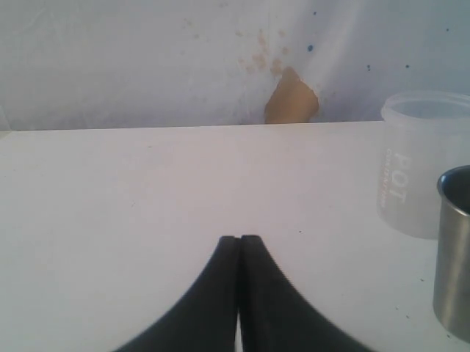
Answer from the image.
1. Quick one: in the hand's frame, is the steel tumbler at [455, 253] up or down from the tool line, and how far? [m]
0.086 m down
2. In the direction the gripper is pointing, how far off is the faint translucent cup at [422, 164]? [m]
around 0.242 m
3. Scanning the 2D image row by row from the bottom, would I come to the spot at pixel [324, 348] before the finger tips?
yes
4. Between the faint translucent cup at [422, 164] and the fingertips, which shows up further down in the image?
the fingertips
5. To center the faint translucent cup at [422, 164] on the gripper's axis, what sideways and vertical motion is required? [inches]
7.4 in to the right; 2.4 in down
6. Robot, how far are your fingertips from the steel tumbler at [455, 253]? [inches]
around 8.7 in
